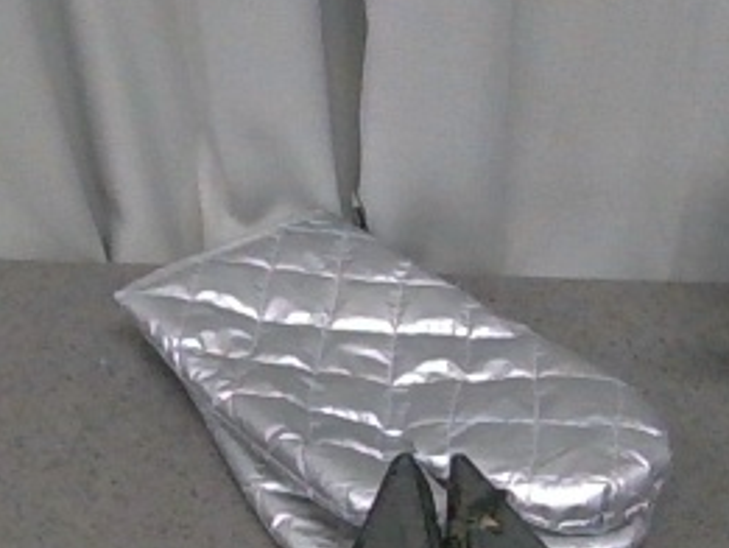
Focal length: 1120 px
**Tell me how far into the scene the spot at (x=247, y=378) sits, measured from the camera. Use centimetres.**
52.1 cm

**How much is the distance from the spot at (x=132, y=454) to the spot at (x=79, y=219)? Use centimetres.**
18.6 cm

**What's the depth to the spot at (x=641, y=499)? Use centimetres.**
46.9 cm

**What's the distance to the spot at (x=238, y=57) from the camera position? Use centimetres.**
59.5 cm

